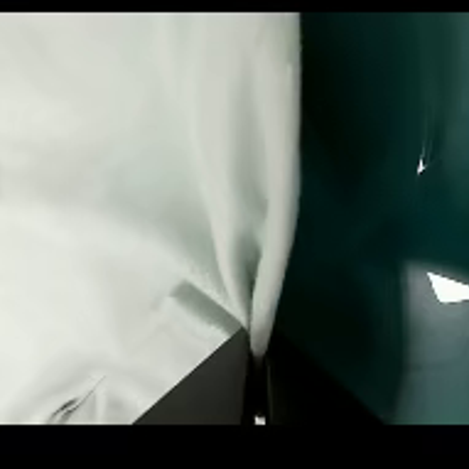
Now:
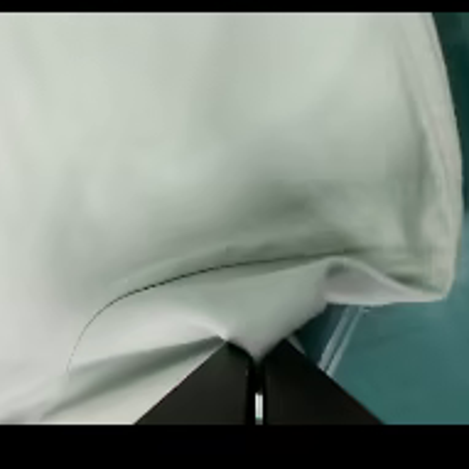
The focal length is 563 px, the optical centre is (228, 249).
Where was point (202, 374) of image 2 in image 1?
on the gripper
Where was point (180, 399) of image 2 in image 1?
on the gripper
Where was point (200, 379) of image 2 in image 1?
on the gripper
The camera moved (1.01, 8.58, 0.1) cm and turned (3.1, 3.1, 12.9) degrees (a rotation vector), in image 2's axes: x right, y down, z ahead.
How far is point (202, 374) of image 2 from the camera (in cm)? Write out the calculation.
Match in image 1: it moves with the camera, so can't triangulate
Depth by eye ≈ 15.2 cm
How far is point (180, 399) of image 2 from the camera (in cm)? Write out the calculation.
Match in image 1: it moves with the camera, so can't triangulate
Depth by eye ≈ 13.7 cm
